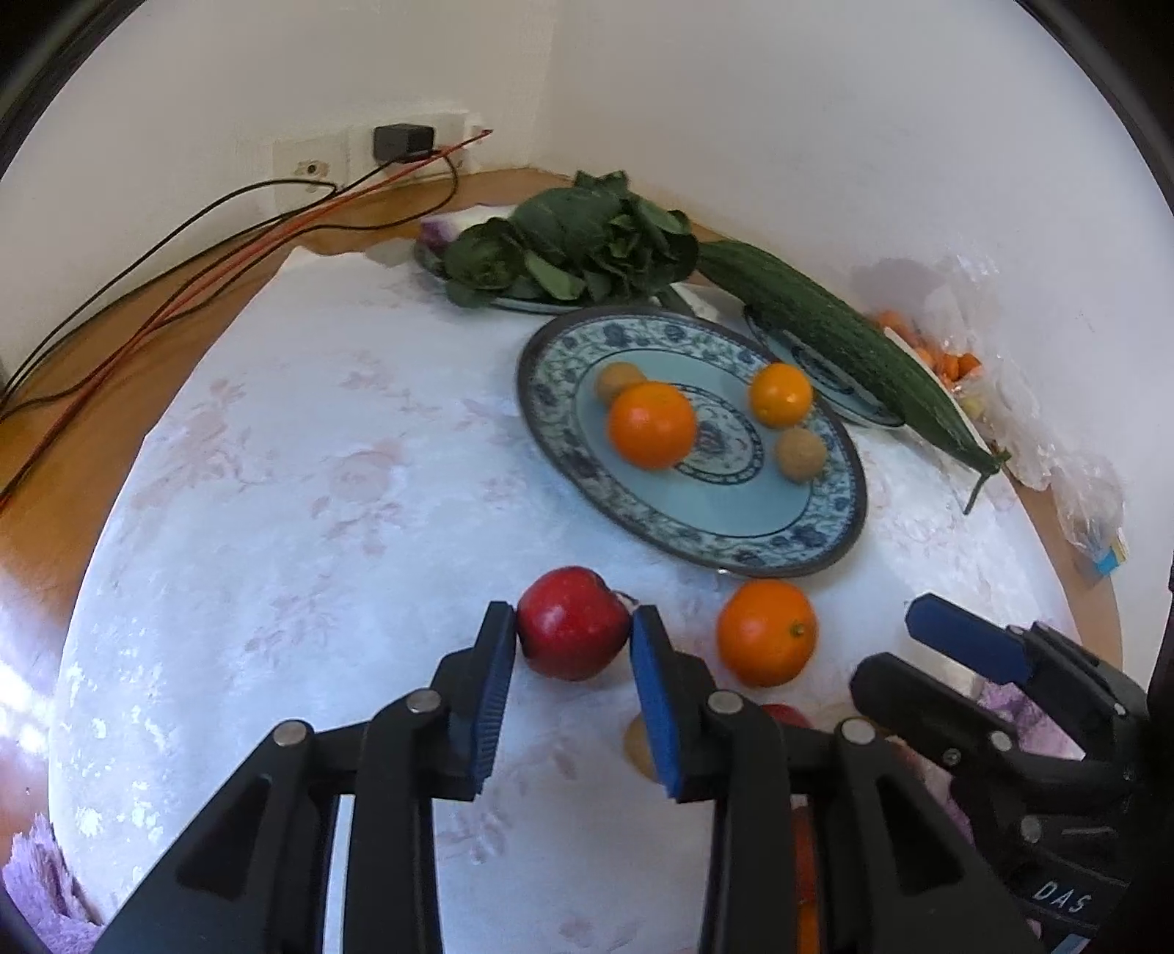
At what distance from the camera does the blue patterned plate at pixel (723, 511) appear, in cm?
17.6 cm
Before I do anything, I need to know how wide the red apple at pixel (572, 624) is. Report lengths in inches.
1.1 in
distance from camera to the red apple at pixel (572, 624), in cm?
10.8 cm
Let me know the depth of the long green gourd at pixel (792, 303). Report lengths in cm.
25.9 cm
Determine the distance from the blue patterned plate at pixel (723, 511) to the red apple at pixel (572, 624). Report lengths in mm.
96 mm
